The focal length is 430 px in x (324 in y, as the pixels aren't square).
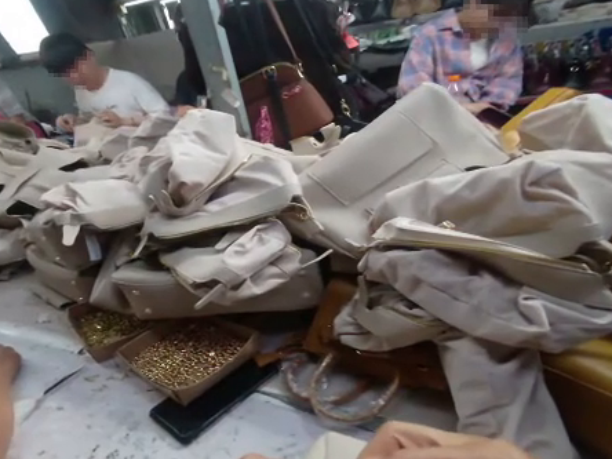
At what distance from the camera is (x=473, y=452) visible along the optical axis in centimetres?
20.9

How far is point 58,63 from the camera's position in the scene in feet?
5.515

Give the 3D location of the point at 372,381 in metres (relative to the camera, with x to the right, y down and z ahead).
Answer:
(0.078, 0.241, 0.507)

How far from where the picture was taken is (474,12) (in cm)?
166.5

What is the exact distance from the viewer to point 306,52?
0.908 metres

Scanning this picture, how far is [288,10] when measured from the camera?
87.0 centimetres

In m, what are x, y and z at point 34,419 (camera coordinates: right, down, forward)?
(-0.360, 0.333, 0.493)

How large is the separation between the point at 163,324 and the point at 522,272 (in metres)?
0.488

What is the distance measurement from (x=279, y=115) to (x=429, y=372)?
71.5cm

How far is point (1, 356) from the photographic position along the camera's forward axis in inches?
22.22

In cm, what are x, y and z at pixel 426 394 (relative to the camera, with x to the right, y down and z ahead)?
(13.3, 24.6, 48.3)

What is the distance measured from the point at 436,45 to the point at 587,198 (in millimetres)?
1534

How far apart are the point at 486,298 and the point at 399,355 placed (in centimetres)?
14.1

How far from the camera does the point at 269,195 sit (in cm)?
52.8

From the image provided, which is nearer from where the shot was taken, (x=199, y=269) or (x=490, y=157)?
(x=199, y=269)

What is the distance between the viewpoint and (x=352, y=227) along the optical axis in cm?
54.9

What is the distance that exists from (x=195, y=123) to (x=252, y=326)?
38.5 centimetres

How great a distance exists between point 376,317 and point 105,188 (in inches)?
19.17

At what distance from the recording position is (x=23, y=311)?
0.751 m

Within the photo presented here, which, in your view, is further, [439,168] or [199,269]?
[439,168]

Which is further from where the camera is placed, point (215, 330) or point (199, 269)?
point (215, 330)
